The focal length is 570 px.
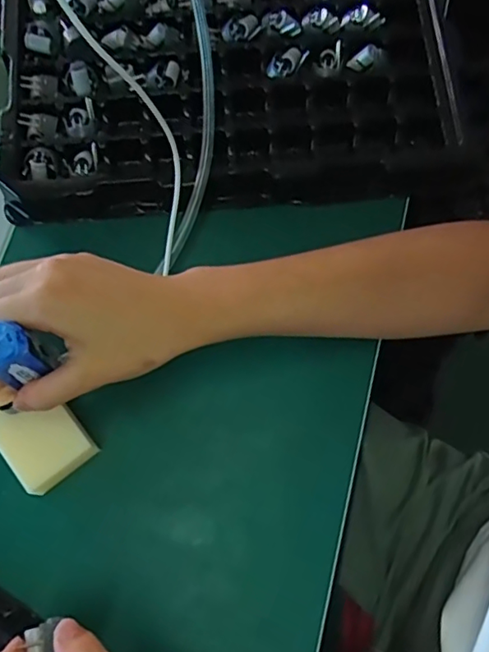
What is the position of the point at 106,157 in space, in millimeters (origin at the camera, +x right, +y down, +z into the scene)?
(-108, -131, 451)

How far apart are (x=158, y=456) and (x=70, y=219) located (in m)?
0.202

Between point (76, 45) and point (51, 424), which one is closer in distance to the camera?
point (51, 424)

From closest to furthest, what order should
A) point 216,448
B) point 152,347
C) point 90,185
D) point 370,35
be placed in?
point 152,347, point 216,448, point 90,185, point 370,35

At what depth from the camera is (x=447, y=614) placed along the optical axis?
39.0cm

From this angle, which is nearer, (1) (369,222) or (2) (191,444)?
(2) (191,444)

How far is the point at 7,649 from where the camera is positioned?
28.9 centimetres

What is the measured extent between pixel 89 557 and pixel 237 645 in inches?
4.49

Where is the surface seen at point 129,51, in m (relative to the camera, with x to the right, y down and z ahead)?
(-0.094, -0.224, 0.479)

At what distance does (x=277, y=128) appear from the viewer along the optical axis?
448 millimetres

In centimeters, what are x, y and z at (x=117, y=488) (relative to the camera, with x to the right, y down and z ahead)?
(-8.9, 11.3, 38.6)

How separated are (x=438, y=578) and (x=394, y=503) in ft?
0.235

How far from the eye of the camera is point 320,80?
0.464m

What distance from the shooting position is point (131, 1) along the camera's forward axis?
488 millimetres

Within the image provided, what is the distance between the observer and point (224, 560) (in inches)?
14.56

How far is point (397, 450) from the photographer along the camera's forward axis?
0.539m

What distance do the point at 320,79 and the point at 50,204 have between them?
23.4cm

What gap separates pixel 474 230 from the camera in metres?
0.395

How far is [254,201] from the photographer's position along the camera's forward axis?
45.2 cm

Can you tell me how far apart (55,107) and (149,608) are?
38.1 cm

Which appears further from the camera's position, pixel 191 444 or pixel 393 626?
pixel 393 626

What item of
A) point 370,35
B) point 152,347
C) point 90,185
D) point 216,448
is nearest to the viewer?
point 152,347

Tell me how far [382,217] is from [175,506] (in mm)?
279
